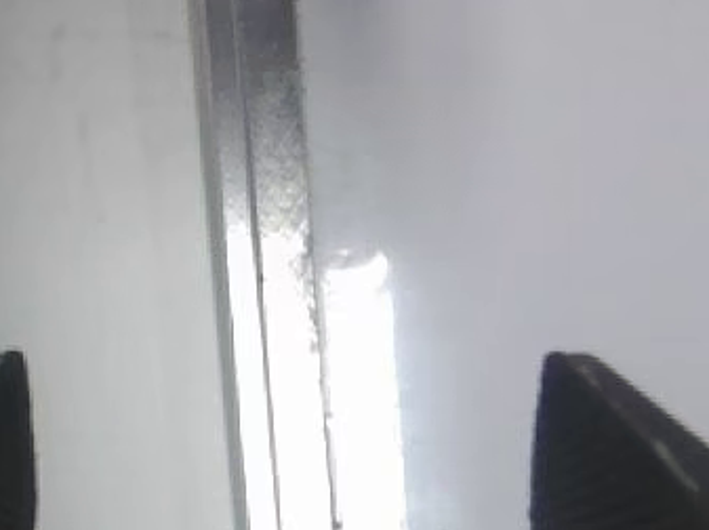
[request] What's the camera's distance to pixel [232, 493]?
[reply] 19.6 centimetres
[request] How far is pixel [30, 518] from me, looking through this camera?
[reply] 11.8 centimetres
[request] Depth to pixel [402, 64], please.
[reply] 17.5 centimetres
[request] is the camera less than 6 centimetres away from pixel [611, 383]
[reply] no
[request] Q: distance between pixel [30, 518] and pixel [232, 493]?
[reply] 8.1 centimetres
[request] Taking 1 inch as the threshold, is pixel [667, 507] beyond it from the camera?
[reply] yes
